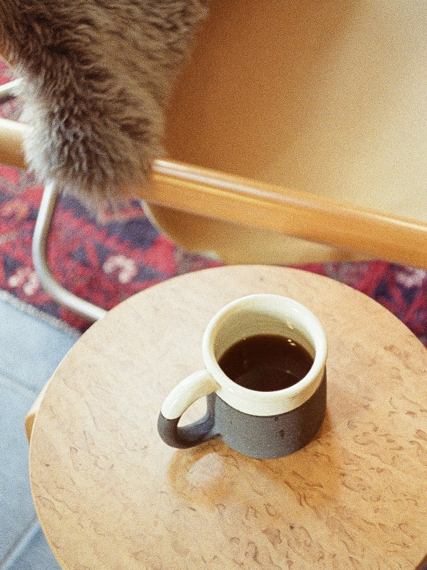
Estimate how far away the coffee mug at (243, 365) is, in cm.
68.8
